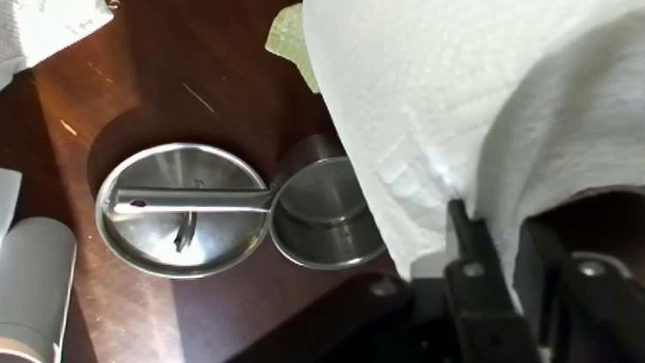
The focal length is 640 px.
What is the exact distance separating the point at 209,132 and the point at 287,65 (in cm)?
11.3

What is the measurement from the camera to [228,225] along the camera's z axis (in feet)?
2.473

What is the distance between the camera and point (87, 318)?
82.5cm

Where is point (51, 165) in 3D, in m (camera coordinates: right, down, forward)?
(-0.281, -0.017, 0.694)

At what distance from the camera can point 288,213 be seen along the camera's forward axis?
74.8 centimetres

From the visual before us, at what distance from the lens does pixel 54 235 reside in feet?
2.363

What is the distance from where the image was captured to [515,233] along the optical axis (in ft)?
0.529

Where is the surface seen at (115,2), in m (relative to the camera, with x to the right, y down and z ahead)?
(-0.189, -0.165, 0.605)

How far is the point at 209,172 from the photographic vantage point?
2.372 ft

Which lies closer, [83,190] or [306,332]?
[306,332]

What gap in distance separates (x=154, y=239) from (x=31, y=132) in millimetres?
177

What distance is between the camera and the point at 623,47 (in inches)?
5.43

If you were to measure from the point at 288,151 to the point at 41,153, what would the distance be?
0.833 feet

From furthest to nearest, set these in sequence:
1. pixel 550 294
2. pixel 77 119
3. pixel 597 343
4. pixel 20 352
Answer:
pixel 77 119, pixel 20 352, pixel 550 294, pixel 597 343

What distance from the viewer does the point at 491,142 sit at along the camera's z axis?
14.6 cm

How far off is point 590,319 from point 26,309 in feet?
2.006

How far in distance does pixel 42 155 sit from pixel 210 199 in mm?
184

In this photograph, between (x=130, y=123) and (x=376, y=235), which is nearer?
(x=130, y=123)

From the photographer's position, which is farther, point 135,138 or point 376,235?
point 376,235

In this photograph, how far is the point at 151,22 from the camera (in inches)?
24.50

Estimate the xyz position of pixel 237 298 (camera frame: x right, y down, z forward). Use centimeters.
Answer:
(-11.0, 15.4, 85.1)

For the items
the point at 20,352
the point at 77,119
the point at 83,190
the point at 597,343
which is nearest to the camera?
the point at 597,343

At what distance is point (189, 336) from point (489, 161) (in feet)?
2.585
